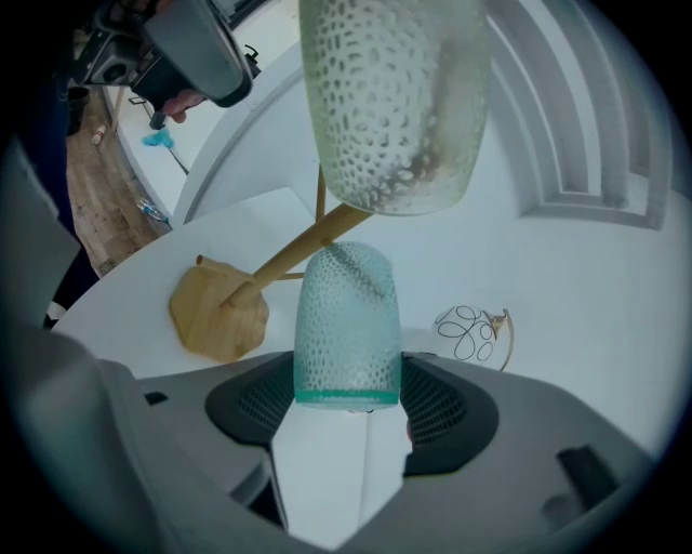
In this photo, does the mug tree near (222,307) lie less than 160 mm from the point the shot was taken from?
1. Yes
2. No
2. No
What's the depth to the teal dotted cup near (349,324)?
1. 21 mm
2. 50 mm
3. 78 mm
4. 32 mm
3. 78 mm
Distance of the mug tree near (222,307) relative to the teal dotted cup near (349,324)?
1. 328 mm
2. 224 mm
2. 224 mm
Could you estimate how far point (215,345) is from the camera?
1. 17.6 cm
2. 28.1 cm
1. 17.6 cm
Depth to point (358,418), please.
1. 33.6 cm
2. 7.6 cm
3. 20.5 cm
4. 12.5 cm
1. 33.6 cm
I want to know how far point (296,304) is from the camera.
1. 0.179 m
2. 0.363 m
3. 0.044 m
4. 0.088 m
2. 0.363 m
